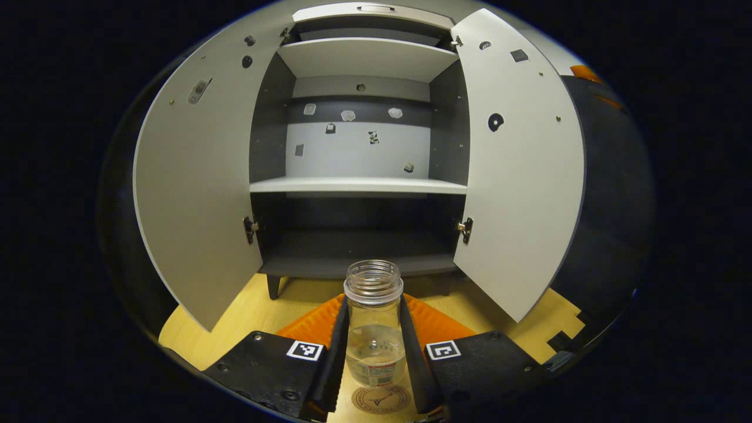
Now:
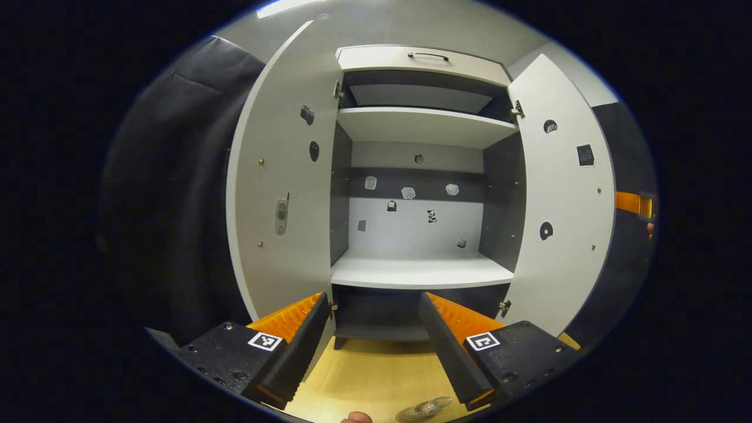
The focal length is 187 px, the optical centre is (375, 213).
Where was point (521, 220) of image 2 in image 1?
[467, 126]
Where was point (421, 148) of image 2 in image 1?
[364, 79]
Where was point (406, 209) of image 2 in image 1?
[346, 131]
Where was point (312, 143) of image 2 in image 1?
[246, 57]
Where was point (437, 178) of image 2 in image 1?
[379, 103]
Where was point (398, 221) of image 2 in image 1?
[337, 143]
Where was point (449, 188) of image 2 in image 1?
[391, 111]
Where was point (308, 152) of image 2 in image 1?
[240, 61]
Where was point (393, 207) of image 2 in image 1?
[332, 129]
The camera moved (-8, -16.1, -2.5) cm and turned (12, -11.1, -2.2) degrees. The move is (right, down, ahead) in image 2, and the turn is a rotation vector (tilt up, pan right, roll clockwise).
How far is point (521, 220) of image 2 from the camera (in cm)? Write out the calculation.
In image 1: (467, 126)
Lens distortion: too large to triangulate
Depth ≈ 36.8 cm
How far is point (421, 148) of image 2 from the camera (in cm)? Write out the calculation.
In image 1: (364, 79)
Lens distortion: too large to triangulate
Depth ≈ 61.8 cm
